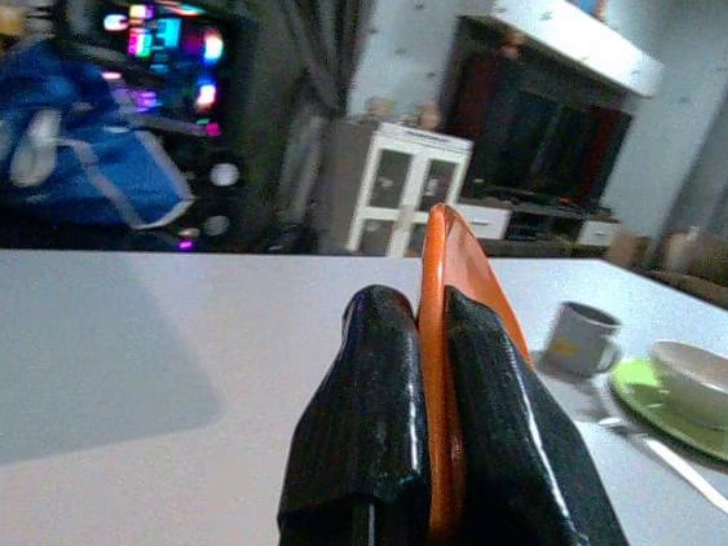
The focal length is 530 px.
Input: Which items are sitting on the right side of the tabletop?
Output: A grey mug, a white bowl on a green plate, and a shiny metal utensil are there.
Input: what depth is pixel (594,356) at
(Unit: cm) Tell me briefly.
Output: 64.6 centimetres, roughly.
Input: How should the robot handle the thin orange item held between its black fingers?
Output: Keep a steady, moderate grip and lower it gently so it doesn't slip or tip.
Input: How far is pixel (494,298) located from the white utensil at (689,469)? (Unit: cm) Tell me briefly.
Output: ~48.6 centimetres
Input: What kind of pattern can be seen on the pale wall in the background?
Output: Small scattered dark spots
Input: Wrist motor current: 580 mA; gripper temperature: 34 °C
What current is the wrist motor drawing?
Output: 580 mA
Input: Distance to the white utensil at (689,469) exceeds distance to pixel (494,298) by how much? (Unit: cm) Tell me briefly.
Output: My estimate is 34.9 centimetres.
